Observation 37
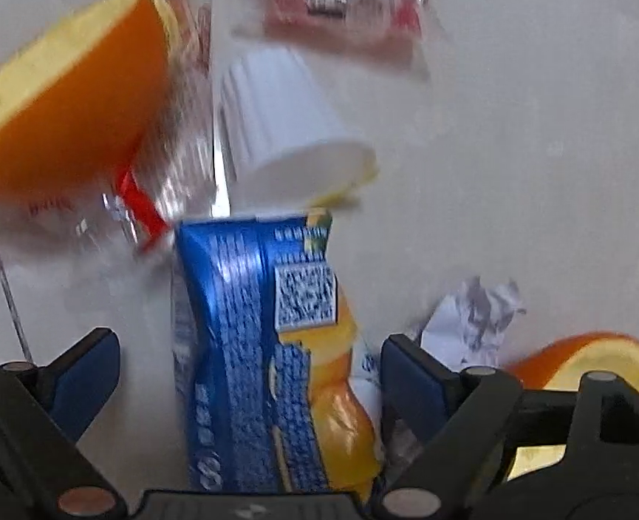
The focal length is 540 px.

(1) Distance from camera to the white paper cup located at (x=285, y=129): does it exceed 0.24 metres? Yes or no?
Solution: no
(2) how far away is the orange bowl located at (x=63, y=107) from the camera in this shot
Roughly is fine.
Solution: about 0.13 metres
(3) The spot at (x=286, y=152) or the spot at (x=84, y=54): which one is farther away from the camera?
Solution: the spot at (x=286, y=152)
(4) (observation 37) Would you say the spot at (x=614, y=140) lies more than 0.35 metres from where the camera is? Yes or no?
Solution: no
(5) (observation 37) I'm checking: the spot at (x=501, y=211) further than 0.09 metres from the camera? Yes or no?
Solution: yes
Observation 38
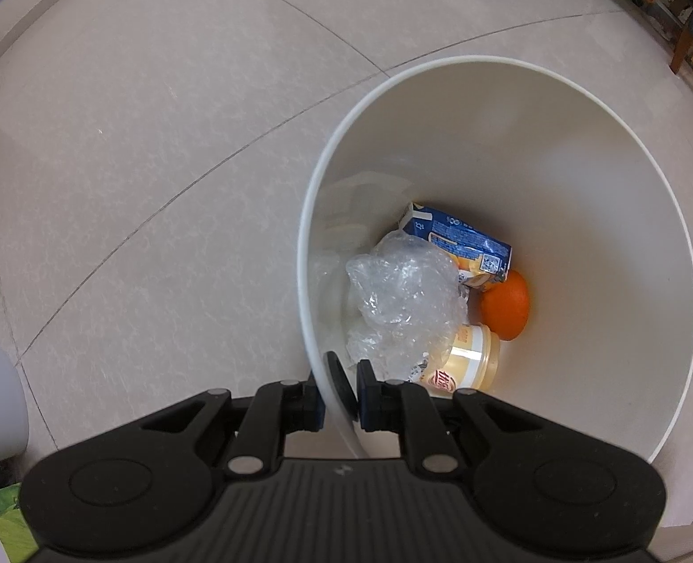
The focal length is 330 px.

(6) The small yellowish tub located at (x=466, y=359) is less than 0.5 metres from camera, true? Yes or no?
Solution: yes
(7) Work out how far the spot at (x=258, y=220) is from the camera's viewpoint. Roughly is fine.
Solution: about 0.40 metres
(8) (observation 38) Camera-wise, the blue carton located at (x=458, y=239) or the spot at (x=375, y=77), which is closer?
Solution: the blue carton located at (x=458, y=239)
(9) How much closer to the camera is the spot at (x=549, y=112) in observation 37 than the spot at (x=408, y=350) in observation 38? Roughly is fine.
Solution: 0.04 metres
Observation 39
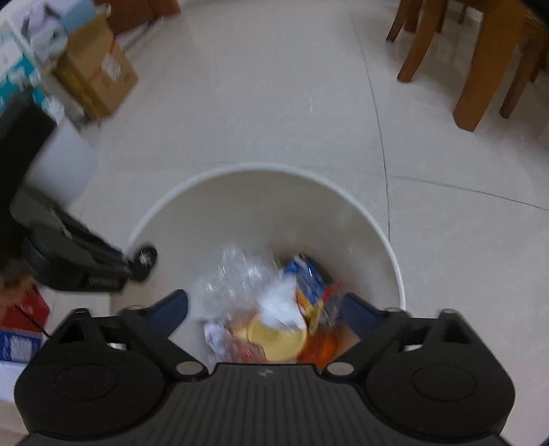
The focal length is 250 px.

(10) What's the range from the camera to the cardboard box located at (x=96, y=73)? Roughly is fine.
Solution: about 0.63 metres
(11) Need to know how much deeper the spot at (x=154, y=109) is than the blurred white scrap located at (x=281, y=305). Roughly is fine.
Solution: about 0.38 metres
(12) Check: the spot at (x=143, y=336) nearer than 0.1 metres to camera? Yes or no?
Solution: yes
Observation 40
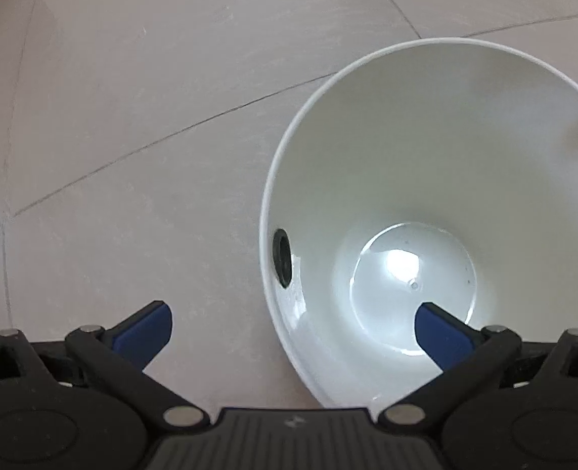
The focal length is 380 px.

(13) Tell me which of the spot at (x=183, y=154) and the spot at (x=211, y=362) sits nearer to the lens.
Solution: the spot at (x=211, y=362)
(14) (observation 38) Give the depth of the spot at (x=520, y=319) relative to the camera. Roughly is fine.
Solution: about 0.30 metres
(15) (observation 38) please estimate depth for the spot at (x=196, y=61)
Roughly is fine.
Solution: about 0.45 metres
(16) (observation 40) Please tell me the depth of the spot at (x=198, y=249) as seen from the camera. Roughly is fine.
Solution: about 0.48 metres
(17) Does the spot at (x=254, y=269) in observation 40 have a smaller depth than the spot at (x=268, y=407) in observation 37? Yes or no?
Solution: no
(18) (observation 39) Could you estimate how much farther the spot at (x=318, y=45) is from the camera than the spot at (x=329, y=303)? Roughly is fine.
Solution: about 0.44 metres
